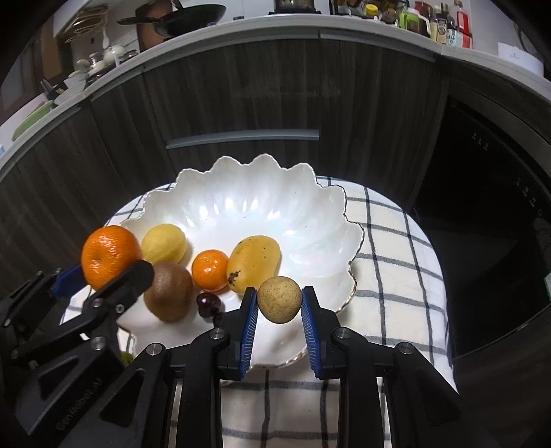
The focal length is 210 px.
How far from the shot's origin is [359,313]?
0.209m

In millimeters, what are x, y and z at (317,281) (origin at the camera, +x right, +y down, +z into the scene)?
(40, 45, 212)

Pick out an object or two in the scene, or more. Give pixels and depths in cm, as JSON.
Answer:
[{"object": "scalloped white bowl", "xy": [248, 193], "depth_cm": 30.4}, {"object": "lemon", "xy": [164, 243], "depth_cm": 22.0}, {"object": "small tan fruit", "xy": [279, 299], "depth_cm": 10.8}]

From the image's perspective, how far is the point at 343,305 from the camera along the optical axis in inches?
5.79

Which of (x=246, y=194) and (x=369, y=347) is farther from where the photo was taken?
(x=246, y=194)

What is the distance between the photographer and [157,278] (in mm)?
188

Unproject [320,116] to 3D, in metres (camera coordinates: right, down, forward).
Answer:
(0.129, -0.377, 0.579)

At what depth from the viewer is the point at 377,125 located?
0.560m

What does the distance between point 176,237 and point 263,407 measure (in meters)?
0.209

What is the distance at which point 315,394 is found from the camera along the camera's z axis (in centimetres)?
15.9

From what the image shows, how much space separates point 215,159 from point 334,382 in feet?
2.589

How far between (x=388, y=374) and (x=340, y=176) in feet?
2.487

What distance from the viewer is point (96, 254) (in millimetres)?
92

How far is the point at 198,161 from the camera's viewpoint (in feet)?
2.502

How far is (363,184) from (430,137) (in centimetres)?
32.8

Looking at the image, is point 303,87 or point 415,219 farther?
point 415,219

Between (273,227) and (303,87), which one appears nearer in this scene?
(273,227)

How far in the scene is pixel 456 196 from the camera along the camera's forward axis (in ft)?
1.456
